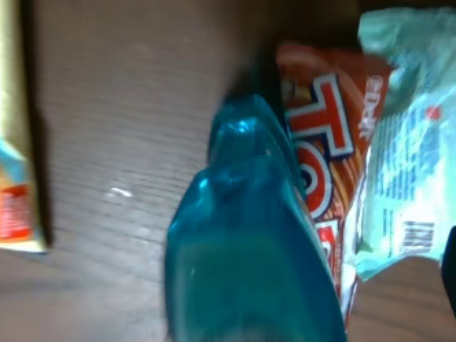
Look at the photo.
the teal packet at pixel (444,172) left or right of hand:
Right.
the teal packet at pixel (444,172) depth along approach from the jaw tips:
3.2 inches.
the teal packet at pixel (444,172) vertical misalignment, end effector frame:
Down 0.9 inches.
